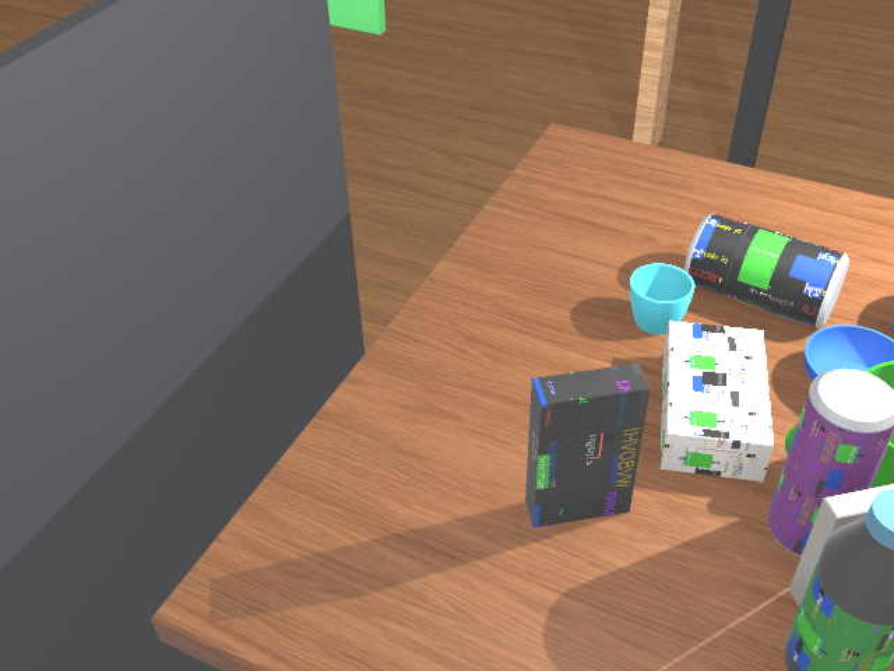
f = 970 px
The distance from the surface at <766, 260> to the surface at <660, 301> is 97 mm.
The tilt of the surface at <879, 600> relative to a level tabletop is 64 deg.
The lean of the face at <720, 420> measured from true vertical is 90 deg.
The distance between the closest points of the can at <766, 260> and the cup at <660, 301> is 15 mm.
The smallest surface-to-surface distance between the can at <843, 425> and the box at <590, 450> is 95 mm.
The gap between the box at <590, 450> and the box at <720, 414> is 36 mm.
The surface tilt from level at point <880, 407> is 0 deg.
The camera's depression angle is 42 deg.
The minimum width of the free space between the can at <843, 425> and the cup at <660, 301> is 179 mm.
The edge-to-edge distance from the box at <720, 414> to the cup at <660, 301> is 19 mm.
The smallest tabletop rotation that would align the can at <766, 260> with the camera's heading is 57 deg.
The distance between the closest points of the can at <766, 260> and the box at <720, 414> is 52 mm.
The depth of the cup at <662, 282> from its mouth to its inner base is 38 mm.
